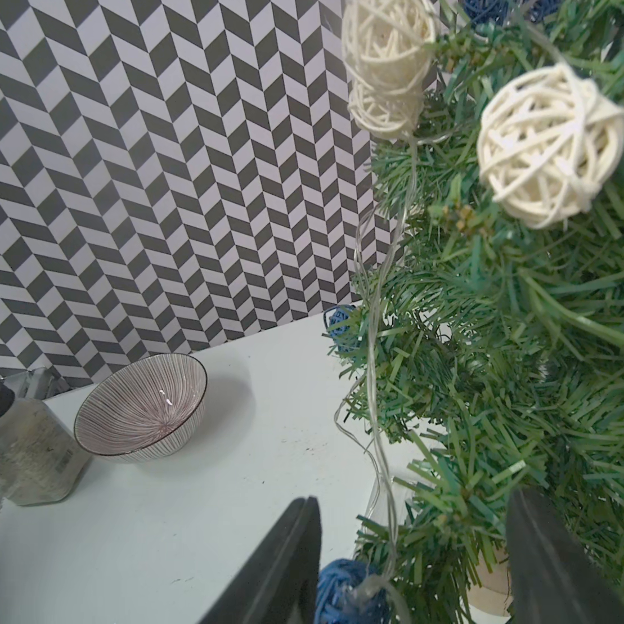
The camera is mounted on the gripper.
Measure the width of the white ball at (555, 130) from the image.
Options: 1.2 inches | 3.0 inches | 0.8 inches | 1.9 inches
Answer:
1.2 inches
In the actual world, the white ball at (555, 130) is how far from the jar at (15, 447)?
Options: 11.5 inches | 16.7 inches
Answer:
16.7 inches
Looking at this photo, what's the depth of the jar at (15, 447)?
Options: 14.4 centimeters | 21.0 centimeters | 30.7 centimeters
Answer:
30.7 centimeters
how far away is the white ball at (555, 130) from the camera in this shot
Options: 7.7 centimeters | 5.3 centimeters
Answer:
7.7 centimeters
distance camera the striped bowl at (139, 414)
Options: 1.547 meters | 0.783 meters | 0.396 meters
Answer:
0.396 meters
